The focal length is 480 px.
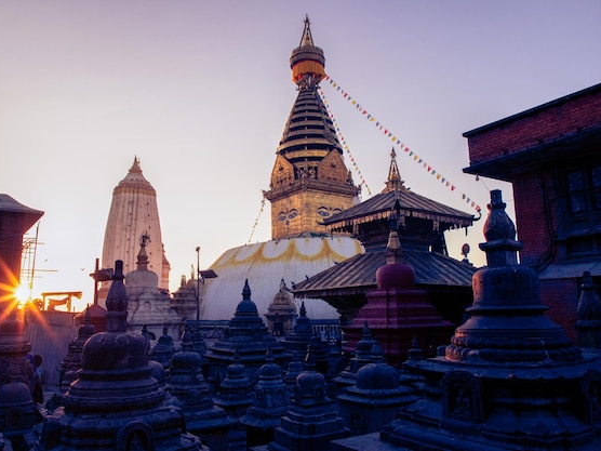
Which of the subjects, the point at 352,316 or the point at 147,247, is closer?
the point at 352,316

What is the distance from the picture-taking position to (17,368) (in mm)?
10724

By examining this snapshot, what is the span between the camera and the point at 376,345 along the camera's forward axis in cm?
981

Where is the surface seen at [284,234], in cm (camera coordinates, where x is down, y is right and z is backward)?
(75, -137, -4179)

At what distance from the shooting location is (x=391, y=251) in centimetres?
1355

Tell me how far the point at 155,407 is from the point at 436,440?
8.83 feet

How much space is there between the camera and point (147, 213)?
43.3 m

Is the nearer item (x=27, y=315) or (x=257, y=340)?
(x=257, y=340)

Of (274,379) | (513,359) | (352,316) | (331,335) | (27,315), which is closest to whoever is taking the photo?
(513,359)

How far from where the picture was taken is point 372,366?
7.98 meters

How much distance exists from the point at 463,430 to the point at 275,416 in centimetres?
458

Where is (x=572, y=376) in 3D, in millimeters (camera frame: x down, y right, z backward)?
(1268, 2277, -4086)

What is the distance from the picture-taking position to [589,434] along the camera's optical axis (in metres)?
4.05

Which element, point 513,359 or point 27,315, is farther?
point 27,315

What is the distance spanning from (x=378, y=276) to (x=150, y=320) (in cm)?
1817

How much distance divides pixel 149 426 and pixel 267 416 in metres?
4.09

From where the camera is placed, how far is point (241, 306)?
14.2 m

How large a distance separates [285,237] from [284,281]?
703cm

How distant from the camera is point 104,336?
4820 mm

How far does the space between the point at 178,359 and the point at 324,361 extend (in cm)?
611

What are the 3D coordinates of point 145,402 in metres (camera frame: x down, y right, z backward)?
(1.72, -1.51, -4.65)

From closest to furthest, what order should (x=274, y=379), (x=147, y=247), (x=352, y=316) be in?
(x=274, y=379), (x=352, y=316), (x=147, y=247)

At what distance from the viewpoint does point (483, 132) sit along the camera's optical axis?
11.4 metres
